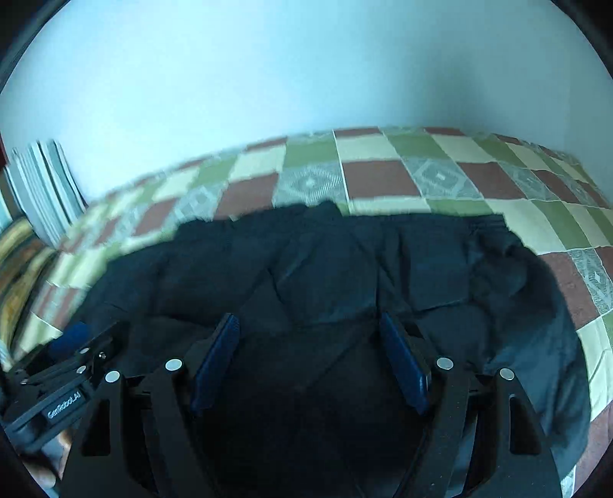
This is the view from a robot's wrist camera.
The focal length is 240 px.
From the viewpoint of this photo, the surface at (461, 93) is thirty-six centimetres away.
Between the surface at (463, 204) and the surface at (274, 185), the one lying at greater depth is the surface at (274, 185).
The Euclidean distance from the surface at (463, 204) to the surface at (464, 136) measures twenty-six centimetres.
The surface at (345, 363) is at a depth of eleven centimetres.
